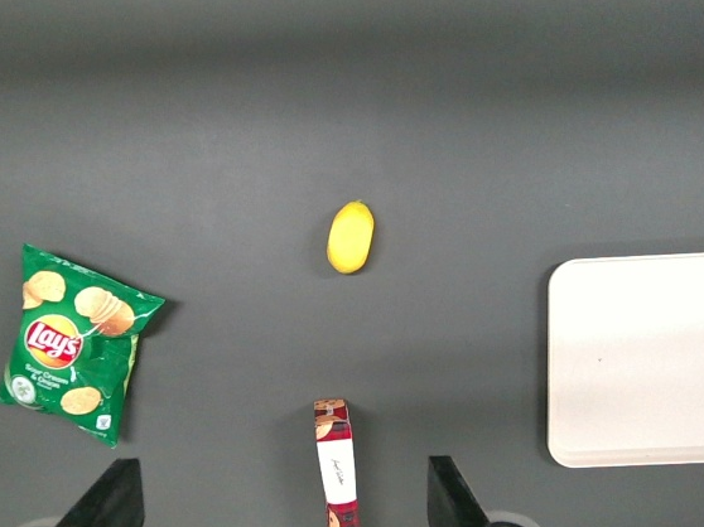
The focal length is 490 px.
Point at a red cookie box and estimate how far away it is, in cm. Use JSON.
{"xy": [337, 497], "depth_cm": 52.5}
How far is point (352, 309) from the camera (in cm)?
58.4
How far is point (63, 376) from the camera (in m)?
0.536
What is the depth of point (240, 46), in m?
0.549
